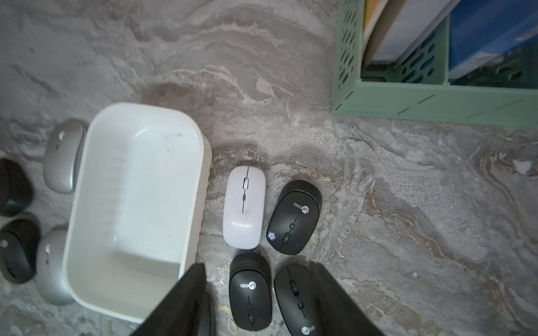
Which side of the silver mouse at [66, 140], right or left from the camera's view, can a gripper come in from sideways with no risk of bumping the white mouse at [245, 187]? Left
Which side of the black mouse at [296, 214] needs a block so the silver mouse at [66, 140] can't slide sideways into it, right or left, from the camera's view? Left
